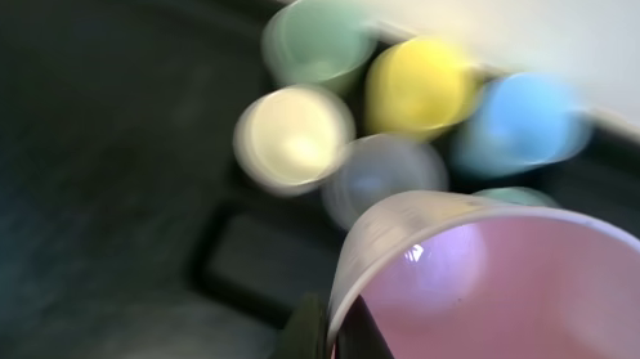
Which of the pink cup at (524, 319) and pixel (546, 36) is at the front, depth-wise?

pink cup at (524, 319)

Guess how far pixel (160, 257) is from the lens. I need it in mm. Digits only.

364

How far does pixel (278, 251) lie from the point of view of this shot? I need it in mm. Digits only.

372

